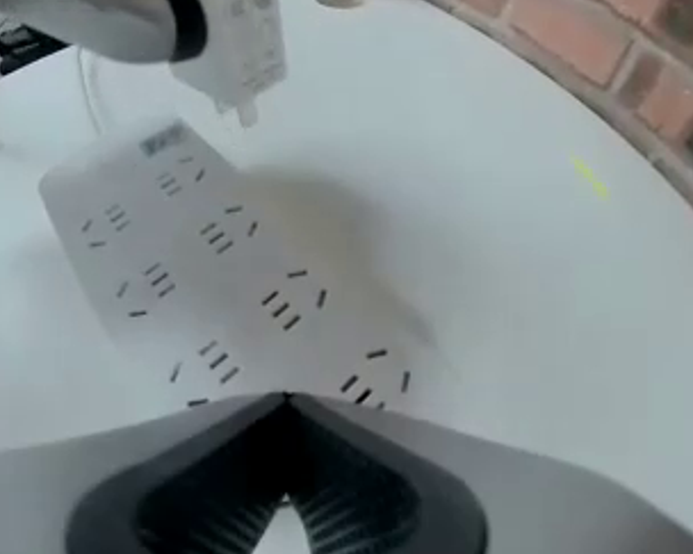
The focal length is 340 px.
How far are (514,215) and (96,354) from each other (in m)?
0.231

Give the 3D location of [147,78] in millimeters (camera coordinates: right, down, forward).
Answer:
(-162, -163, 224)

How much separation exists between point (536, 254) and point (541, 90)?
178 millimetres

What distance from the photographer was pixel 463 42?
28.3cm

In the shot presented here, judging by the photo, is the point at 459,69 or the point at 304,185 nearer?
the point at 304,185

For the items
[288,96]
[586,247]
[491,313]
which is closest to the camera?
[491,313]

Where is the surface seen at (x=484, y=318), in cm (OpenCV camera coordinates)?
(6.6, 2.0, 16.4)

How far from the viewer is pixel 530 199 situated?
0.201 metres

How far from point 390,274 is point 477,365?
0.058m

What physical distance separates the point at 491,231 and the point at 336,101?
0.136 meters

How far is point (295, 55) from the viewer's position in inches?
9.77

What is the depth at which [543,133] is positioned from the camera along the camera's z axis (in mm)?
232

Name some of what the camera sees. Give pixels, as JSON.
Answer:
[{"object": "white charger block", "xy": [235, 21]}, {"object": "white power strip", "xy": [201, 258]}]

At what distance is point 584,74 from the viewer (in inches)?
9.73

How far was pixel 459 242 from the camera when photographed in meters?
0.181

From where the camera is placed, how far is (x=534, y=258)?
0.182m

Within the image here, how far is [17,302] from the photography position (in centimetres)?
13.5

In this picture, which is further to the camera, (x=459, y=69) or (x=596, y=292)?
(x=459, y=69)
